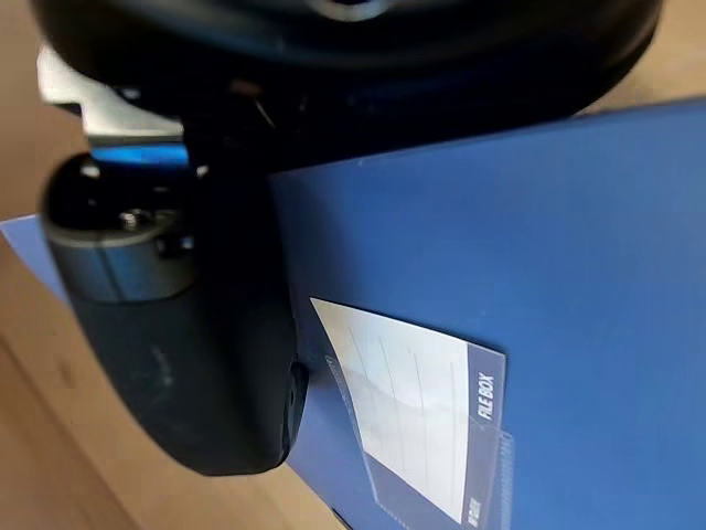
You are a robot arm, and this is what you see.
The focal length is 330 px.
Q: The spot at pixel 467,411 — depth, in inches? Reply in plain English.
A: The spot at pixel 467,411 sits 2.7 inches from the camera.
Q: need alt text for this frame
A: A black gripper part in front of a blue file box with a labelled card in a clear pocket.
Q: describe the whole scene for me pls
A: A blue file box fills much of the right side, with a lined white card in a clear pocket on its face. Black gripper hardware covers the top and left of the view, out of focus in places. Behind it is a tan or brown surface.
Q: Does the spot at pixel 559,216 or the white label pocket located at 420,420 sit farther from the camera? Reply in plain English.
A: Of the spot at pixel 559,216 and the white label pocket located at 420,420, the camera is farther from the white label pocket located at 420,420.
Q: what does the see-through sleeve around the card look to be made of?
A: Clear plastic
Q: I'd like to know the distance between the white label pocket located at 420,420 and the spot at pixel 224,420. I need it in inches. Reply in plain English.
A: The Euclidean distance from the white label pocket located at 420,420 to the spot at pixel 224,420 measures 1.8 inches.
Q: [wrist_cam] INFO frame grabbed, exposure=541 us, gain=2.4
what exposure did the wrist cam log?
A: 541 us
